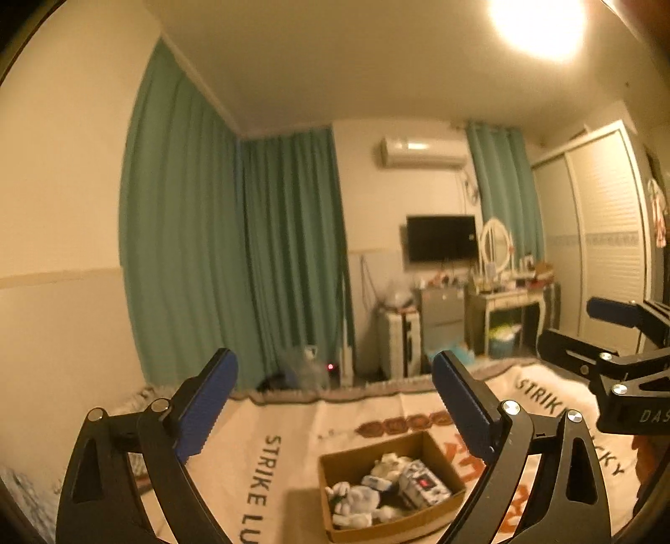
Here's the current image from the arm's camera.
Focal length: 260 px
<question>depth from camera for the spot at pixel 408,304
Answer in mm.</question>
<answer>1999 millimeters.</answer>
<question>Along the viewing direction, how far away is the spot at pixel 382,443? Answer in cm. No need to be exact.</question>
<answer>41 centimeters.</answer>
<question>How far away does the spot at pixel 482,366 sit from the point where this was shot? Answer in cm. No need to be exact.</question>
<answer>78 centimeters.</answer>
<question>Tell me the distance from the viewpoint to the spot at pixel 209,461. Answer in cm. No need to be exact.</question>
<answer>41 centimeters.</answer>
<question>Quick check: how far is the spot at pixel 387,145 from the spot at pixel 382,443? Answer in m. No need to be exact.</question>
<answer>2.29 meters.</answer>
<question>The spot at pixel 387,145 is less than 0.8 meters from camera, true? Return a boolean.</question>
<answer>False</answer>
